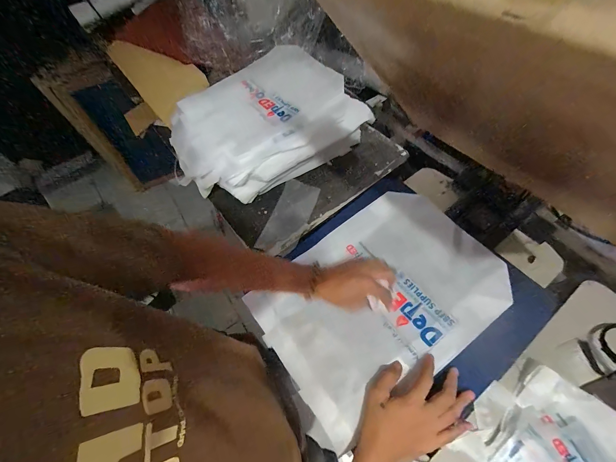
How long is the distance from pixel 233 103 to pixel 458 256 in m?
0.679

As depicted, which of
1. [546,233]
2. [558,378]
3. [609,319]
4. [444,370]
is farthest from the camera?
[546,233]

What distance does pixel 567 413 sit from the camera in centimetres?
48.4

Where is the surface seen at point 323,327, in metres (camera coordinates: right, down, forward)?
(0.027, 0.169, 0.487)

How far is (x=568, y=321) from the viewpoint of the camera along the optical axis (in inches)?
22.64

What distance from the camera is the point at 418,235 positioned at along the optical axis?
53.3 cm

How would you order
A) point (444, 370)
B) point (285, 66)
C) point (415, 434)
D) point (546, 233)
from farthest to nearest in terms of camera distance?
point (285, 66), point (546, 233), point (444, 370), point (415, 434)

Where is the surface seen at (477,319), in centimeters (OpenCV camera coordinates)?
(28.0, 14.5, 46.0)

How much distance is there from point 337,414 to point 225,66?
3.326 feet

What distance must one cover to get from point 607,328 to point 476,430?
34.3 cm

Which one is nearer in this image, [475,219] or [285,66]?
[475,219]

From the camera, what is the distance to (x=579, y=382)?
1.700 feet

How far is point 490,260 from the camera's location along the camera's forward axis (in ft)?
1.651

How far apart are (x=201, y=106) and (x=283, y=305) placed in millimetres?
599

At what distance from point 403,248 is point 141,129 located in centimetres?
97.1

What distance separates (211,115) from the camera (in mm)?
737

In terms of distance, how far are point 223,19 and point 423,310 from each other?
970mm

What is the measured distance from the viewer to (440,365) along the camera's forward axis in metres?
0.437

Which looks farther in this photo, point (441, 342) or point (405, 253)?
point (405, 253)

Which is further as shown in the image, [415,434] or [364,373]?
[364,373]

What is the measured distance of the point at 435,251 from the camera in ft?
1.713

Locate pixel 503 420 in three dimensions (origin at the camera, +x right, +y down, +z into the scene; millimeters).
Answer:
(348, 337, 497)

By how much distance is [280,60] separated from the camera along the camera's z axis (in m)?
0.831
